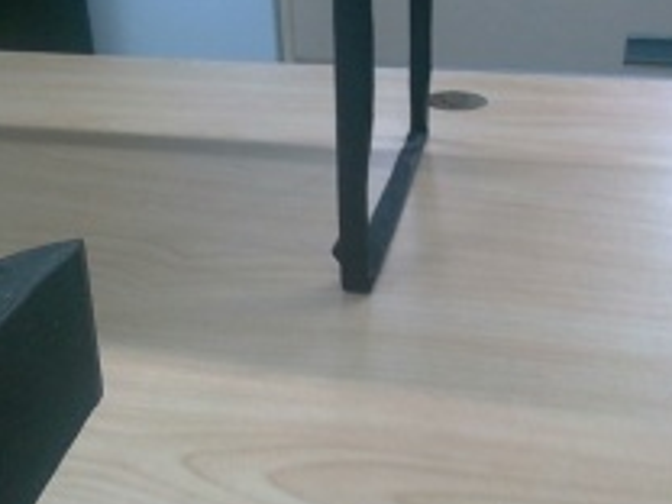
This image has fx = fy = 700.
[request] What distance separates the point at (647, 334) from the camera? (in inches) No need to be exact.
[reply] Estimated at 9 in.
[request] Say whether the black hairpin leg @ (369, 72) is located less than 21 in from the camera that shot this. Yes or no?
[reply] Yes.
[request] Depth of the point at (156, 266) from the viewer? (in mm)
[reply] 297 mm, roughly.
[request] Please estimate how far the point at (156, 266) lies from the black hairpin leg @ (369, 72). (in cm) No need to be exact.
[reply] About 13 cm, straight-line.
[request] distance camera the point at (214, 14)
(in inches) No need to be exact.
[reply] 65 in or so.
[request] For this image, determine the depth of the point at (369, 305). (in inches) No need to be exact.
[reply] Estimated at 10 in.
